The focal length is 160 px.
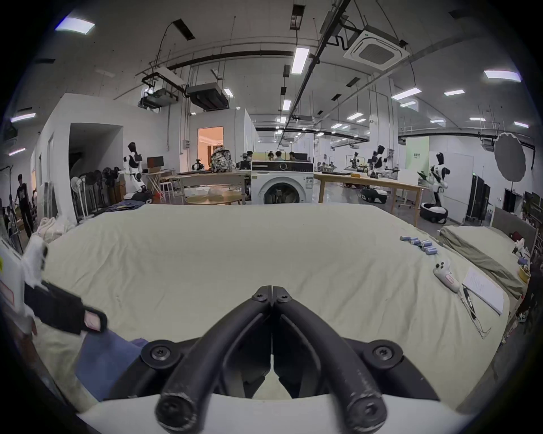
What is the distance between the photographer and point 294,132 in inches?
287.19

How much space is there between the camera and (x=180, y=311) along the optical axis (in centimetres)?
24.9

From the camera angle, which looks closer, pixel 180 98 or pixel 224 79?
pixel 180 98

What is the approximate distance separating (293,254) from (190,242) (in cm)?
35.1

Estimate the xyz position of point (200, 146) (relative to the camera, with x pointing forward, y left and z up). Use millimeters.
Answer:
(6042, 3021, 3035)

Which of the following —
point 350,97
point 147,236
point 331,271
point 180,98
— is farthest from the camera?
point 350,97

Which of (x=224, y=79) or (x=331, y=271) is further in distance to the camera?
(x=224, y=79)

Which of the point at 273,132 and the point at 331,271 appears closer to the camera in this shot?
the point at 331,271

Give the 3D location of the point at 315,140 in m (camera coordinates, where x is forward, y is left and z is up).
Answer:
(7.312, -2.208, 3.846)

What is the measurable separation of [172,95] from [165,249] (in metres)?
6.360

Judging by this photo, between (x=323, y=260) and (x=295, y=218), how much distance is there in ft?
1.156

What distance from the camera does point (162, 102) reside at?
12.820ft

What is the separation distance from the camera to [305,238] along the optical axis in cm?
56.8

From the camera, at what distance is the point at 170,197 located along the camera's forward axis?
3776 millimetres

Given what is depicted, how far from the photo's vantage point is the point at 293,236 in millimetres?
583

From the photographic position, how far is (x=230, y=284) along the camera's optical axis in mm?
339

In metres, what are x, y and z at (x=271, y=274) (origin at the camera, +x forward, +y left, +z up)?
(0.381, 0.001, -0.143)

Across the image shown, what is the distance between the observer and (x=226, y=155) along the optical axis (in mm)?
1594

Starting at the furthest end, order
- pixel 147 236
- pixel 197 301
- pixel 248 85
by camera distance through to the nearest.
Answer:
pixel 248 85 > pixel 147 236 > pixel 197 301

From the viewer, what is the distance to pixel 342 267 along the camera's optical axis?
0.395 m

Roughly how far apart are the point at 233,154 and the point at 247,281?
6305 millimetres

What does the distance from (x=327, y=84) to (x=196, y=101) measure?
6.161 meters

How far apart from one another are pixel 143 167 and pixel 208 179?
14.857 feet
